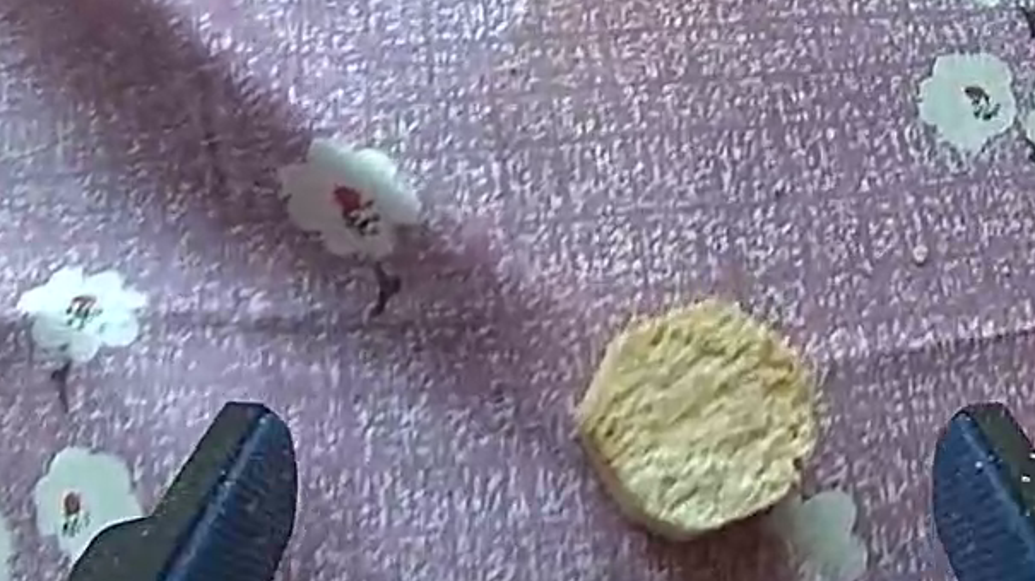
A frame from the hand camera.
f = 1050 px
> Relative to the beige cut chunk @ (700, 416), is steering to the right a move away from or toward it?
Toward.
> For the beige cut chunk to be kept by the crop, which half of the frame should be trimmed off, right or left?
Left.
